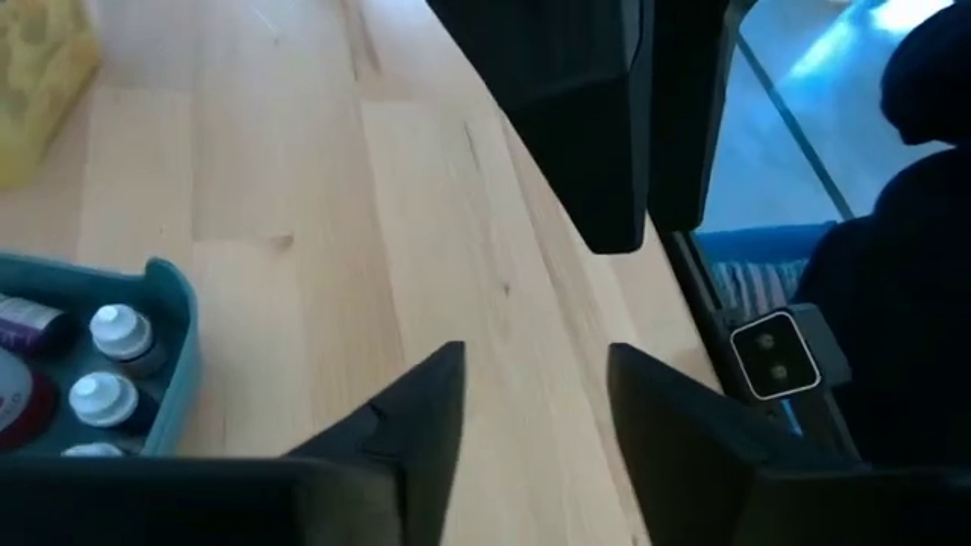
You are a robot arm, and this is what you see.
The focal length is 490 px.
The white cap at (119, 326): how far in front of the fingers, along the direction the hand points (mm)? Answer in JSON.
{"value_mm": 65}
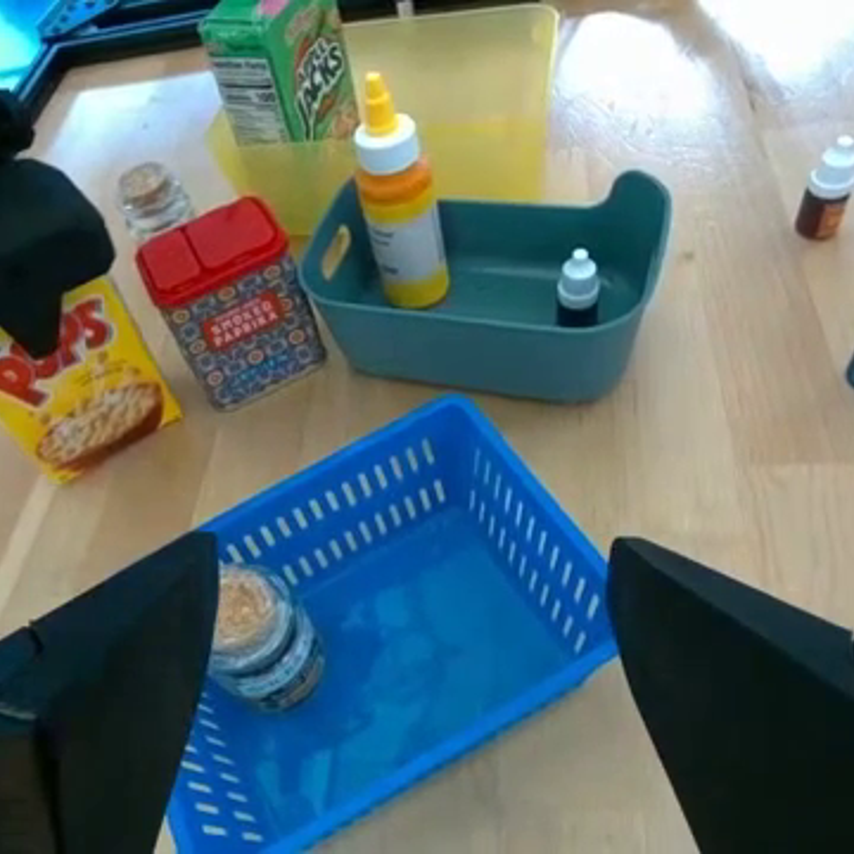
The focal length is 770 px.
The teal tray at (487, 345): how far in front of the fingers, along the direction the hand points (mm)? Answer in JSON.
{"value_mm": 218}
